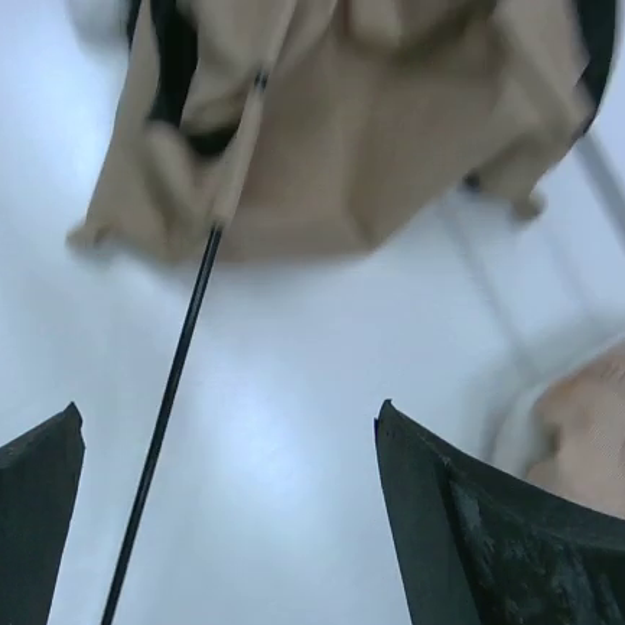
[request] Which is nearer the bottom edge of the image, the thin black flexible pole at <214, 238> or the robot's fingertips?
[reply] The robot's fingertips.
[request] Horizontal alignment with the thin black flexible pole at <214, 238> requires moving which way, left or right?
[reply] left
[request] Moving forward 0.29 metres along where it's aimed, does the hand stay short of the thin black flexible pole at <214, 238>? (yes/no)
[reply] No.
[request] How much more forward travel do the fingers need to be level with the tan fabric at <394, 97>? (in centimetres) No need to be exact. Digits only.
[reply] 25
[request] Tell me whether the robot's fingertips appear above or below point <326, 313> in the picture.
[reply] Below.
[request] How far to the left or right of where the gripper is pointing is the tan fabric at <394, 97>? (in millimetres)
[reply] right by 94
